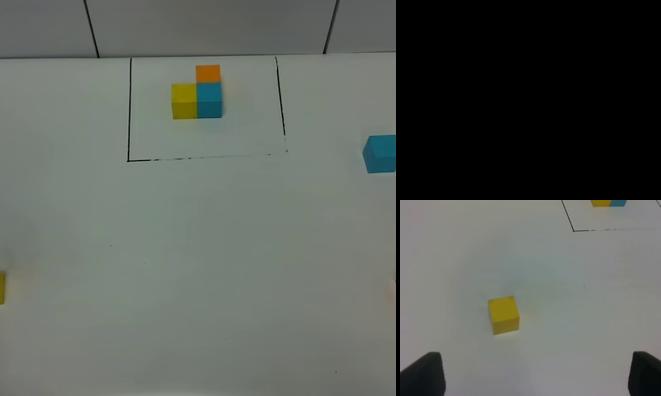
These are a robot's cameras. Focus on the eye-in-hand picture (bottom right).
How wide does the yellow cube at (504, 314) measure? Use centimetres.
4.1 centimetres
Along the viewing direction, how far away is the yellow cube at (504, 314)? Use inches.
11.5 inches
